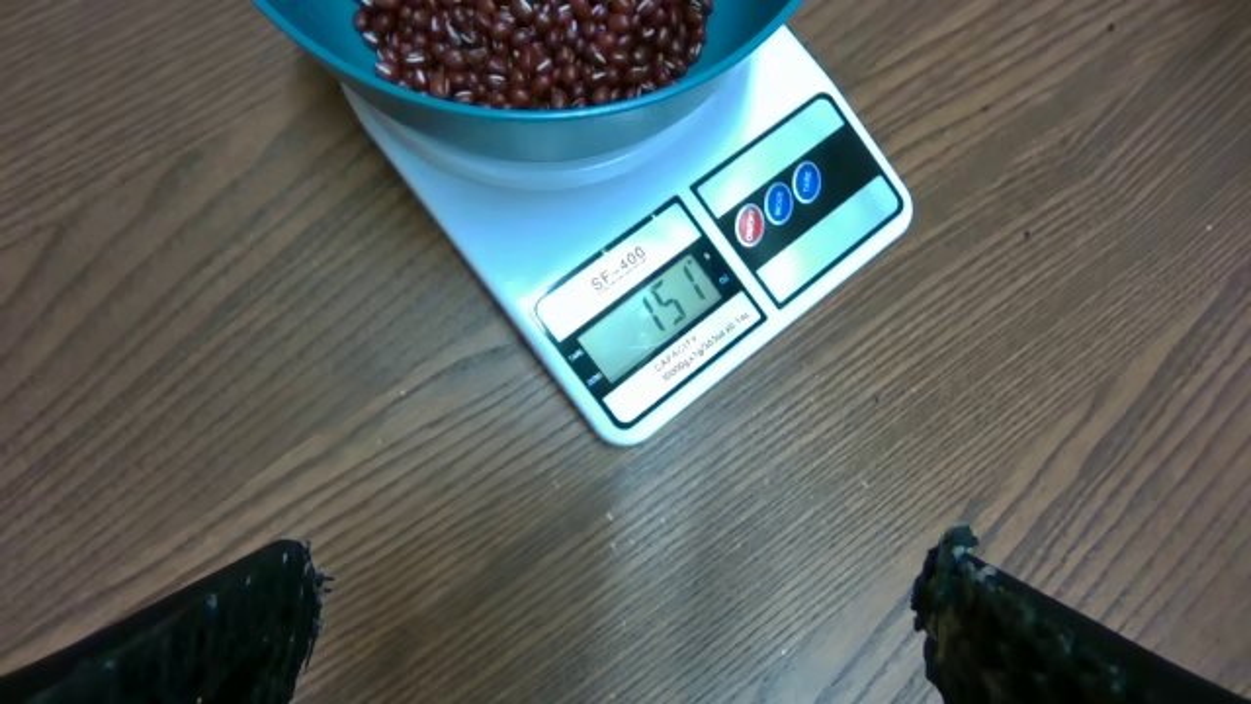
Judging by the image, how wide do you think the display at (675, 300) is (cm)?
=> 2.1 centimetres
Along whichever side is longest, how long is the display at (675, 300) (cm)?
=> 5.2 centimetres
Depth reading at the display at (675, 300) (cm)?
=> 22.7 centimetres
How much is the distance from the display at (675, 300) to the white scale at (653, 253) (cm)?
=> 1.8 centimetres
